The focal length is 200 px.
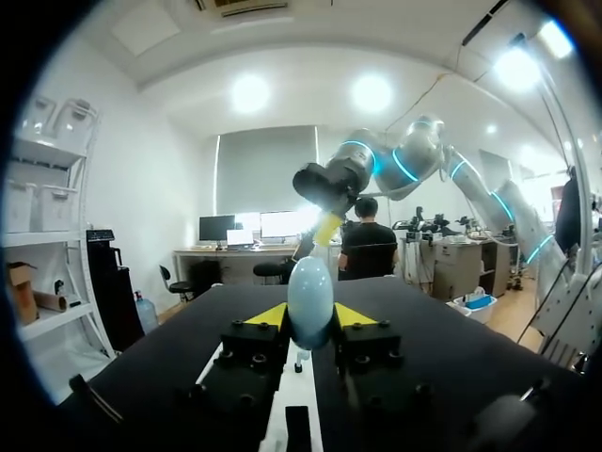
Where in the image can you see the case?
(309, 299)

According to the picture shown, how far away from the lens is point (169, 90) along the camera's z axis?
4.332 ft

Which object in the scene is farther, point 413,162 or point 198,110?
point 198,110

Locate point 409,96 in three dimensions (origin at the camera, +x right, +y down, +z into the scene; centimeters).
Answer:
(122.9, -164.7, 179.5)

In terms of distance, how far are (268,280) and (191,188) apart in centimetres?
169.9

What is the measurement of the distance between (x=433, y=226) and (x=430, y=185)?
138.6cm

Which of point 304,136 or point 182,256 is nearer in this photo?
point 182,256

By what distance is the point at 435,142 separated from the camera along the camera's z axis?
33.8 cm

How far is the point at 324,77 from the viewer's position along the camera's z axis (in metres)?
1.63

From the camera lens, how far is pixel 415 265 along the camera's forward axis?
2.11 meters

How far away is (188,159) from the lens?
2.31 metres

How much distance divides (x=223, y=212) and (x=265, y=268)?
1227 millimetres

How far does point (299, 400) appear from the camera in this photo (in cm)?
16.4

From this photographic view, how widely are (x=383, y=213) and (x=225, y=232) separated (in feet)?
7.38

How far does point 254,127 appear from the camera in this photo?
2.64m

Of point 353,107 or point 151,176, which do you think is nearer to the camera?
point 151,176

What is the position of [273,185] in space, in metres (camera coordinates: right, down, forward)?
(-0.515, -0.639, 2.711)

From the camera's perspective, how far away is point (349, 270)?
1.51 metres
